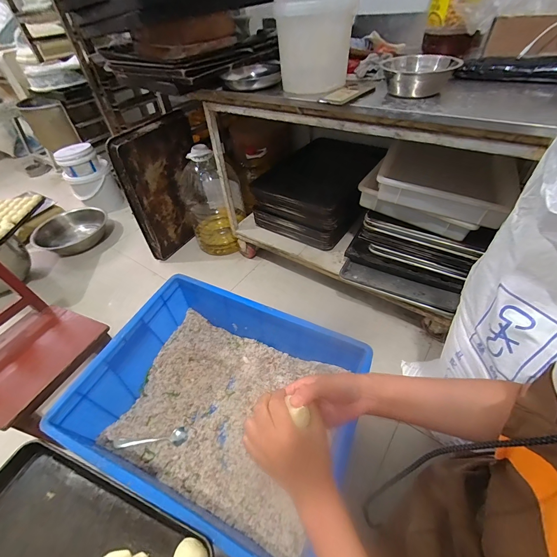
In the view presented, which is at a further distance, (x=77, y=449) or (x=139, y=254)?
(x=139, y=254)

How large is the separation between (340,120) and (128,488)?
86.4cm

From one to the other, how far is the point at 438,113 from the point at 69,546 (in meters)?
1.00

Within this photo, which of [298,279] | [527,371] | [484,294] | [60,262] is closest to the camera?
[527,371]

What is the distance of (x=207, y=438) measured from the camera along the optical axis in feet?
2.19

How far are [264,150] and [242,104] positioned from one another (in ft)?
0.99

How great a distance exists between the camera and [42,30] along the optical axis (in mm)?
1426

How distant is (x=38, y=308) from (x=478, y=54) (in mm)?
1471

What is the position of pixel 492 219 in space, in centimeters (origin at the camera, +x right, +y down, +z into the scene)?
(57.0, -15.7, 77.4)

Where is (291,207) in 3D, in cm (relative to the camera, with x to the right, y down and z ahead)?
(5.0, -28.3, 115.6)

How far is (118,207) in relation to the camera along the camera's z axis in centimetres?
176.4

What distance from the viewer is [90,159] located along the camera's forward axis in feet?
4.93

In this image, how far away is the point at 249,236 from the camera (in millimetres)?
1293

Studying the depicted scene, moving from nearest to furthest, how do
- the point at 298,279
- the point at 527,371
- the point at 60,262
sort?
the point at 527,371 → the point at 298,279 → the point at 60,262

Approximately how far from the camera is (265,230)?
1.29m

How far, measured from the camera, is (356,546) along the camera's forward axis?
294 millimetres

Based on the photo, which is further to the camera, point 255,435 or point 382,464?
point 382,464

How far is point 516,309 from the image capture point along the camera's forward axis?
481 mm

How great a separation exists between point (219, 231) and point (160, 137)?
460 mm

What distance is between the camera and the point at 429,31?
3.036 ft

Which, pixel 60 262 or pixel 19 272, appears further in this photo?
pixel 60 262

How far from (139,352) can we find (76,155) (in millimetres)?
1382

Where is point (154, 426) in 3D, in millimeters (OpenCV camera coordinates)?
(-287, 343, 672)
